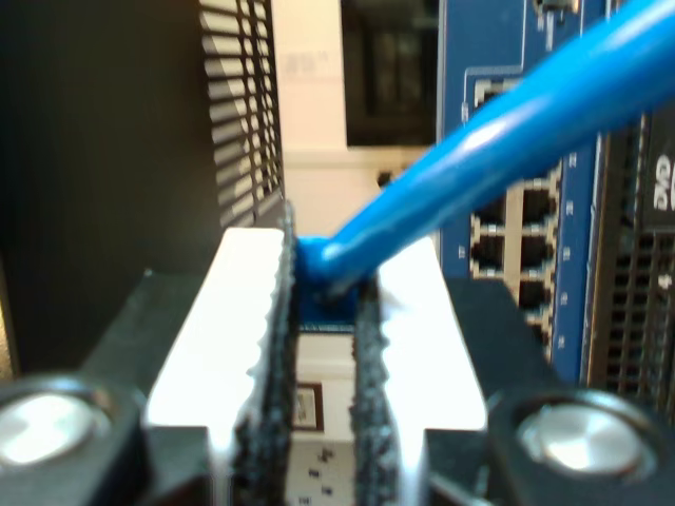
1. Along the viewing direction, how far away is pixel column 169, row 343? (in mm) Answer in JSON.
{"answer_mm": 79}
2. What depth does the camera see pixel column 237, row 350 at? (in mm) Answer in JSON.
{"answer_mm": 78}
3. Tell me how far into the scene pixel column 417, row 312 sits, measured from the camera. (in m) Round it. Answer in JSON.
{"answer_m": 0.09}
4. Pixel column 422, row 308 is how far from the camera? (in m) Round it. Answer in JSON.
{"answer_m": 0.09}
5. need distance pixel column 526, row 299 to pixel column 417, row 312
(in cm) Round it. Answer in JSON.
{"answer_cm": 14}
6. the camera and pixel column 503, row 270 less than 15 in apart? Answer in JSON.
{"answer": true}
